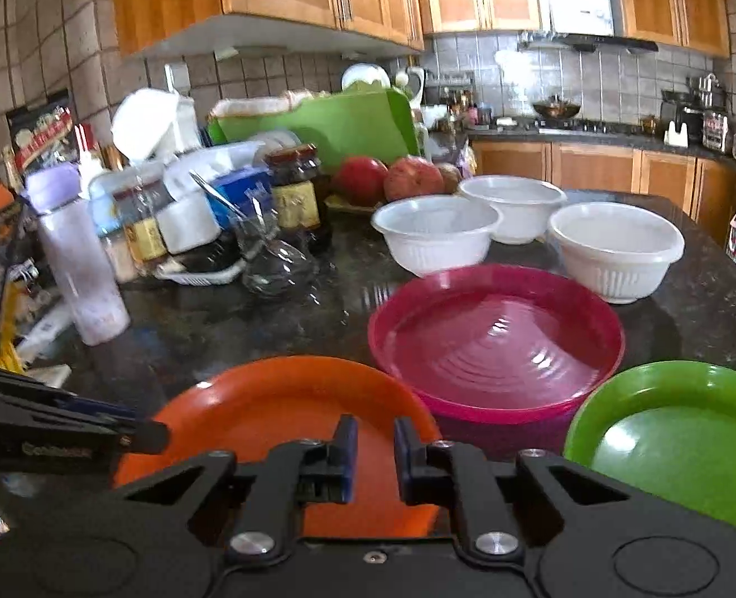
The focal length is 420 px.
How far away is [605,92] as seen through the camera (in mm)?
2364

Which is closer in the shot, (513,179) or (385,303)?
(385,303)

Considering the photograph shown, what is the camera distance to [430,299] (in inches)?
13.88

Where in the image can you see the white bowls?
[437, 230]

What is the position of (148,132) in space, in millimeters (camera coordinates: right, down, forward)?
(-299, -231, 479)

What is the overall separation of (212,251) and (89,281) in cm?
14.8

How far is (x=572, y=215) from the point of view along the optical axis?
0.36m

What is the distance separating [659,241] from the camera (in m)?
0.31

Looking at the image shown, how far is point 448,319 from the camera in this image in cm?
32.9

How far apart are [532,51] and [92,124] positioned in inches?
108.64

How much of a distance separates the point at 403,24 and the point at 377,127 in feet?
5.26

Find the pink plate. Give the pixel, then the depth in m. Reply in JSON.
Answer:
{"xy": [496, 341], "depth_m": 0.298}

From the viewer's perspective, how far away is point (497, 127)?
2.42 metres

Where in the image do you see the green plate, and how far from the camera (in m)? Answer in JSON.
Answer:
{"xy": [703, 448], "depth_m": 0.173}

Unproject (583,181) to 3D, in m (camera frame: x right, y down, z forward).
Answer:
(1.315, -0.745, 2.253)

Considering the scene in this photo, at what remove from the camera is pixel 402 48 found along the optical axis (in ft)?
6.76

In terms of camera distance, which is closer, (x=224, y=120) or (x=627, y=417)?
(x=627, y=417)

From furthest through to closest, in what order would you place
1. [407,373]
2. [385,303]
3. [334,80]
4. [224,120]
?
[334,80], [224,120], [385,303], [407,373]

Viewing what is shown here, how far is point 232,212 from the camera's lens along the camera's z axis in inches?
16.39

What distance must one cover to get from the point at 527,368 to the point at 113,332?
1.319ft
